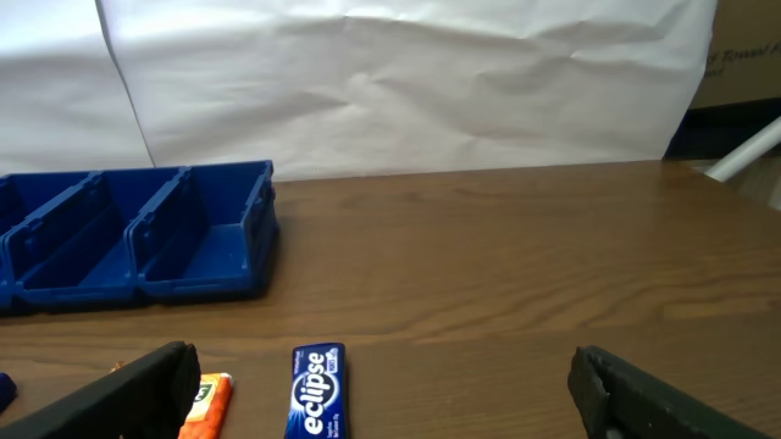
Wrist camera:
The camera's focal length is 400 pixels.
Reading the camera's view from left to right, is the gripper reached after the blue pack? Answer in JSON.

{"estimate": "yes"}

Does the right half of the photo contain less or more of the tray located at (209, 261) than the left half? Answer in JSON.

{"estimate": "less"}

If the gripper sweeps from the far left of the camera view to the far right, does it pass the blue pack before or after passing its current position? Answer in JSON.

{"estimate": "before"}

